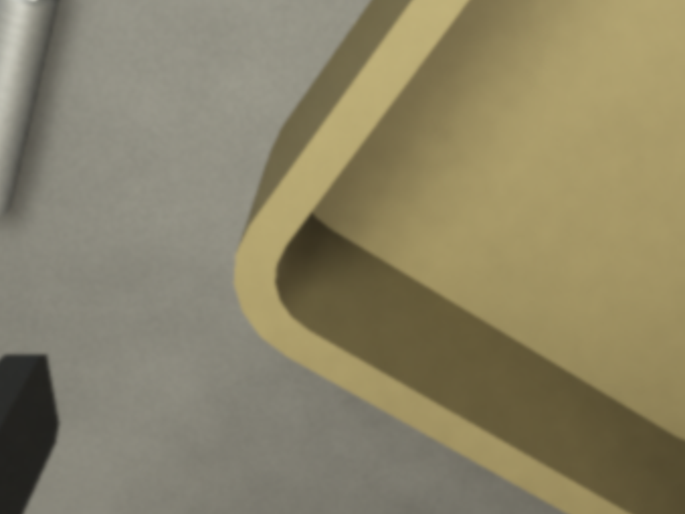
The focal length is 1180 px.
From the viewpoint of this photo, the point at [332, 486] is 9.1 inches away.
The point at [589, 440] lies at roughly 7.7 inches from the camera.
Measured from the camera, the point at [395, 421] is 8.8 inches away.
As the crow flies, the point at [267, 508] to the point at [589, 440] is 2.8 inches.
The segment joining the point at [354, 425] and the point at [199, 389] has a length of 1.2 inches.
